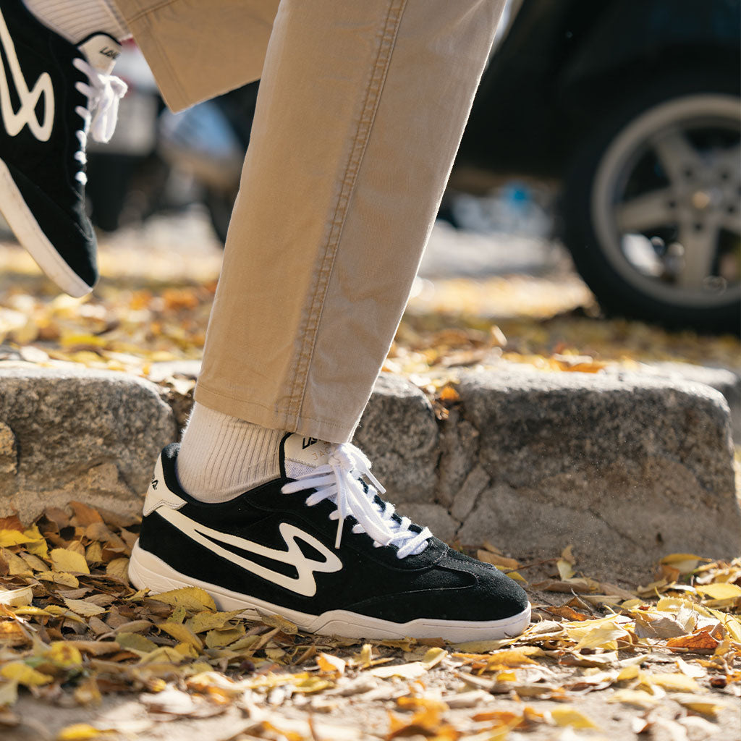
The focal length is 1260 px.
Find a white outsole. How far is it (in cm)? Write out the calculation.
Pixel: (328, 621)
Endpoints: (129, 577), (523, 629)
Size in the image = √((523 − 129)² + (629 − 577)²) = 397 px
Actual size ≈ 28.5 cm
Depth = focal length × actual size / size in the image = 1260 × 28.5 / 397 = 90.5 cm
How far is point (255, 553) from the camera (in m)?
0.899
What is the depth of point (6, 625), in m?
0.839
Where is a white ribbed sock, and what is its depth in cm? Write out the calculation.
Pixel: (225, 455)
Endpoints: (178, 458), (277, 452)
Size in the image = √((277 − 178)² + (458 − 452)²) = 99 px
Actual size ≈ 7.1 cm
Depth = focal length × actual size / size in the image = 1260 × 7.1 / 99 = 90.4 cm
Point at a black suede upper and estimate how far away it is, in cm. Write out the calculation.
Pixel: (356, 551)
Endpoints: (145, 519), (524, 608)
Size in the image = √((524 − 145)² + (608 − 519)²) = 389 px
Actual size ≈ 27.9 cm
Depth = focal length × actual size / size in the image = 1260 × 27.9 / 389 = 90.4 cm
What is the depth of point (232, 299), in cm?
85.0
